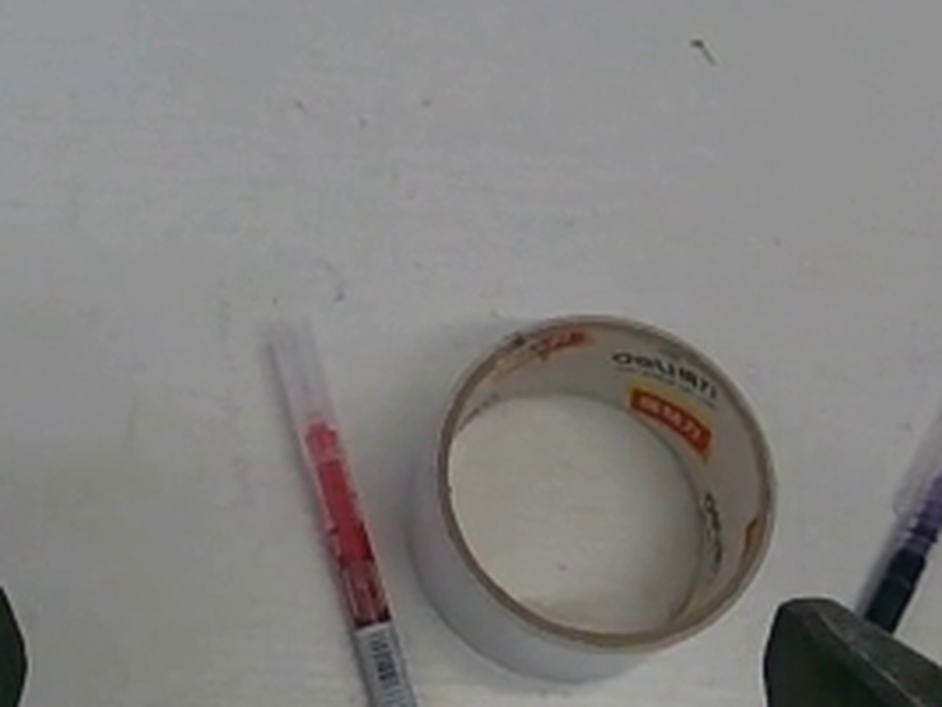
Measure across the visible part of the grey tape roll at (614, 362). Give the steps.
True span ≈ 9.2 cm
Opposite edges: (419, 577), (751, 411)
Span in pixels = √((751 − 419)² + (577 − 411)²) = 371 px
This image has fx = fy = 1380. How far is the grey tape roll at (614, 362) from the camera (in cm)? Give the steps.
Depth = focal length × true span / span in pixels = 1380 × 9.2 / 371 = 34.2 cm
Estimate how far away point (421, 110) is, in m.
0.401
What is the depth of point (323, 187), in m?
0.390
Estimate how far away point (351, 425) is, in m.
0.370
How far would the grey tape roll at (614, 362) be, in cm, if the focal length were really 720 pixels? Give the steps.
Depth = focal length × true span / span in pixels = 720 × 9.2 / 371 = 17.9 cm
